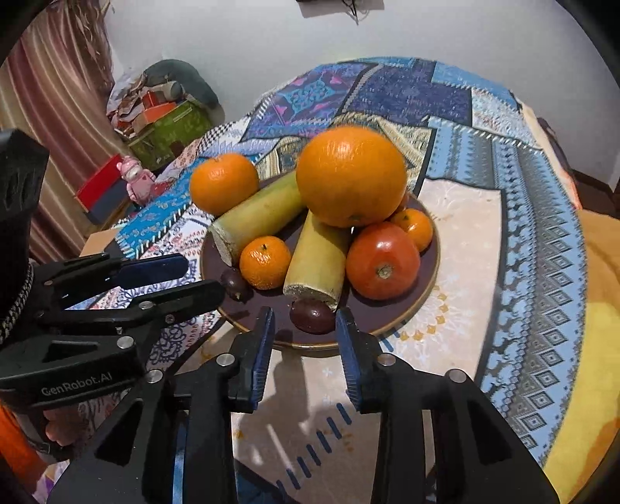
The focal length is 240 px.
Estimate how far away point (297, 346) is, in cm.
13.0
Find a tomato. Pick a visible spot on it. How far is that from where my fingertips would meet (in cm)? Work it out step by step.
Where the fingertips would meet: at (304, 323), depth ≈ 12.9 cm
Tomato: at (381, 259), depth ≈ 13.0 cm
Forward = object depth − fingertip depth = 13.0 − 12.9 = 0.1 cm
Right of the fingertips ≈ 4.3 cm
Down from the fingertips ≈ -3.5 cm
Distance = √(forward² + right² + down²) = √(0.1² + 4.3² + (-3.5)²) = 5.5 cm
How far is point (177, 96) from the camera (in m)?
1.116
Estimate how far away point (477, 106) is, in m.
0.257
